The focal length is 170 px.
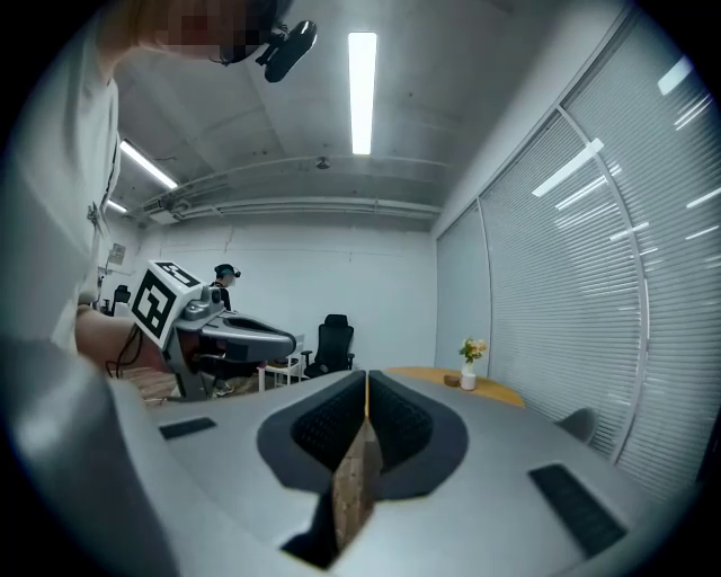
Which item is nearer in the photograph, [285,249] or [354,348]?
[354,348]

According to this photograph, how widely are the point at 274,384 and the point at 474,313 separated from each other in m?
2.77

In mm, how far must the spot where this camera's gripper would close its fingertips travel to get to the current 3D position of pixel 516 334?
1423

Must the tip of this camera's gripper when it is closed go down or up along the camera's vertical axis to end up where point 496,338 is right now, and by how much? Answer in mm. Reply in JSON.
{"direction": "down", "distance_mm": 381}

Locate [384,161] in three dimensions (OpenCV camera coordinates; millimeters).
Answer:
(295, -2056, 2424)

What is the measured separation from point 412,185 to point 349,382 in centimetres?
330.7

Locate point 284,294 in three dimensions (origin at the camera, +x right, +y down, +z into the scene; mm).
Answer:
(-1366, 137, 2654)

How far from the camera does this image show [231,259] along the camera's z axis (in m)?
2.77

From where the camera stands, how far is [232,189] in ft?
9.12

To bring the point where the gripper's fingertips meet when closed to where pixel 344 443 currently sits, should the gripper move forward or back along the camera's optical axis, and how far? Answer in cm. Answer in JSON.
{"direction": "back", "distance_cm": 2.9}

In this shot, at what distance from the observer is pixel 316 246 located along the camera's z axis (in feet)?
9.32

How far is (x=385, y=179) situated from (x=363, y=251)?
4.503ft

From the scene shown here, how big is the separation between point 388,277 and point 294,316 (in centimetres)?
163.5

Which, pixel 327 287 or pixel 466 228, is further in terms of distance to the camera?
pixel 327 287

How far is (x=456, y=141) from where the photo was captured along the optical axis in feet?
5.64

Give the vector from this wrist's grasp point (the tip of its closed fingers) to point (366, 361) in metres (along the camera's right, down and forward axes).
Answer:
(0.006, 1.096, 2.377)

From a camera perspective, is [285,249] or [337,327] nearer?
[337,327]

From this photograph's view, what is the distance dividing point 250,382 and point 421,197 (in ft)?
13.57

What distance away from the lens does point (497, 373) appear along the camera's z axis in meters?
1.08

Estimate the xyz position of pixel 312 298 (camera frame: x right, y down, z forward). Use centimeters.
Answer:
(-87.1, 18.8, 265.4)

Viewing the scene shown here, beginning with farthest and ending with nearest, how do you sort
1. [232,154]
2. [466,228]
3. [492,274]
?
[232,154] → [466,228] → [492,274]

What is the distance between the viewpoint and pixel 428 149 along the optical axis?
2.21 metres

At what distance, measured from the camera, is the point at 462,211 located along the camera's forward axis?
1.77m

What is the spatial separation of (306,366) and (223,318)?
2113 mm

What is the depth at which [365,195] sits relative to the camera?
2.75 metres

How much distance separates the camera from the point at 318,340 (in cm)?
252.4

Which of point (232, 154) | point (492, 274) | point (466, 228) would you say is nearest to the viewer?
point (492, 274)
